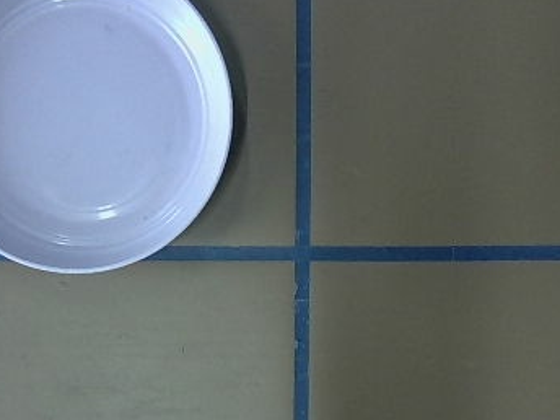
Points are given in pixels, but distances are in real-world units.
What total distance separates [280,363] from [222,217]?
105mm

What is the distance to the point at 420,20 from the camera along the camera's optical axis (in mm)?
496

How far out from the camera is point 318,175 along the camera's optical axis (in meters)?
0.50

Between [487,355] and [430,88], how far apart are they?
0.586 feet

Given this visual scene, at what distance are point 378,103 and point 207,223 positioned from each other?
0.14m

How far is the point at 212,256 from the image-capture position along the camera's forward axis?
0.50 metres

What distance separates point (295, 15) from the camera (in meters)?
0.50

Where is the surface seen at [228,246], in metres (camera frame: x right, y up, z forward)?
(-0.034, -0.024, 0.497)

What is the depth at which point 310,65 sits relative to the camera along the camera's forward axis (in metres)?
0.50

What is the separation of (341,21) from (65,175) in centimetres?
20.5

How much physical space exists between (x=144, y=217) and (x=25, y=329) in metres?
0.11

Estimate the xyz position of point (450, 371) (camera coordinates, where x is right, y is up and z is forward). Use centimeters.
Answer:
(11.3, -10.7, 49.3)

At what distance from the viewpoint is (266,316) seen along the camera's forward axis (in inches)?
19.52

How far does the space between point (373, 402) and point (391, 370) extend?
0.082 feet

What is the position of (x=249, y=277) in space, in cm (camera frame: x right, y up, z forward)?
(-2.0, -4.5, 49.6)

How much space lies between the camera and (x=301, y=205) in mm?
496

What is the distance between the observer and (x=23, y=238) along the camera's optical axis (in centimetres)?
48.8

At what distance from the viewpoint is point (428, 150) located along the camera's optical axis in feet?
1.62
